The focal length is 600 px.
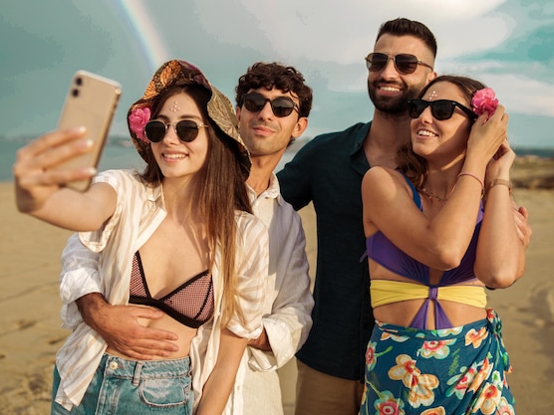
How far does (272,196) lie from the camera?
3463 mm

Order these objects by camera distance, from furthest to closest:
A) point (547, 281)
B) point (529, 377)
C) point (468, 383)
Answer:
point (547, 281) → point (529, 377) → point (468, 383)

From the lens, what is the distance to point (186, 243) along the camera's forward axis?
278 cm

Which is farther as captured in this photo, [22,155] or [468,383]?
[468,383]

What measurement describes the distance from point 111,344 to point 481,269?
63.4 inches

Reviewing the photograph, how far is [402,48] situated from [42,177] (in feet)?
9.01

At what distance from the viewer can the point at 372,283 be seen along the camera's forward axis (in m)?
2.80

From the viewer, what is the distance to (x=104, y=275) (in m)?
2.59

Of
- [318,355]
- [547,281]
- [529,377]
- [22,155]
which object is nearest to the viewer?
[22,155]

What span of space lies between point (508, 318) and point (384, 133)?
19.3 feet

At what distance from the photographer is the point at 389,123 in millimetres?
3765

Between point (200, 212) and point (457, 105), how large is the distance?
1.31 metres

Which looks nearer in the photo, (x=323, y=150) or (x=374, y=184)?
(x=374, y=184)

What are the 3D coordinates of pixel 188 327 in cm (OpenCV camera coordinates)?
(-40, 54, 268)

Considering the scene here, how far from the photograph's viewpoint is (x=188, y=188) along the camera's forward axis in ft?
9.53

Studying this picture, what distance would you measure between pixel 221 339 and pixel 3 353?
5.21 metres

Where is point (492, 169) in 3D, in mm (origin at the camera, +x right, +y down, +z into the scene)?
(992, -174, 2780)

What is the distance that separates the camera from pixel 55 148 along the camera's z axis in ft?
5.06

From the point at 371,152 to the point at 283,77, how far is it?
0.73m

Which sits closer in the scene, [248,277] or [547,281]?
[248,277]

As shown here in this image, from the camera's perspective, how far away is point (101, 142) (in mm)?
1571

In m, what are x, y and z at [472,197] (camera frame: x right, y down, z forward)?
(0.83, -0.04, 2.56)

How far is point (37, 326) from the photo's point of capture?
7.99m
